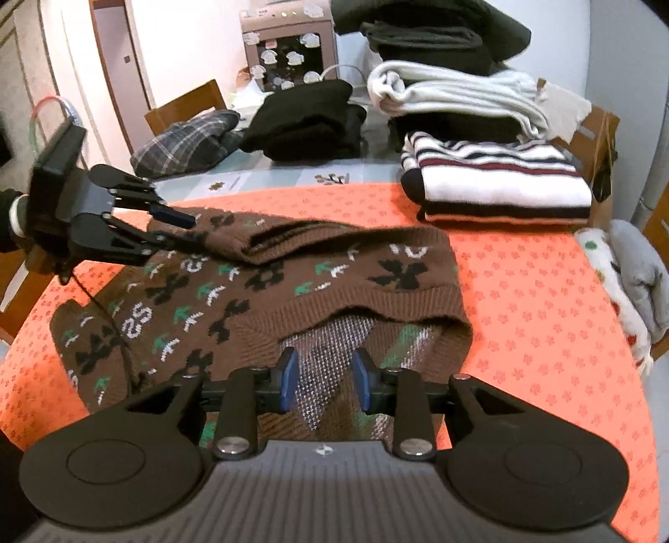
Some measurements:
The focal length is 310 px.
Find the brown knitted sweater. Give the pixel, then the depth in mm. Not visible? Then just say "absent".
(318,267), 310 millimetres
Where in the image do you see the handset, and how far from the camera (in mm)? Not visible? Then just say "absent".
absent
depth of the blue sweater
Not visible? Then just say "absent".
absent
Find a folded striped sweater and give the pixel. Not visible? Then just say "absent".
(498,180)
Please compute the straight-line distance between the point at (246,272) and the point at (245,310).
56 millimetres
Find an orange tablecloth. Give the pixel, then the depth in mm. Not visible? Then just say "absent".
(544,293), 270 millimetres
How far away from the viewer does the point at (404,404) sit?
75 millimetres
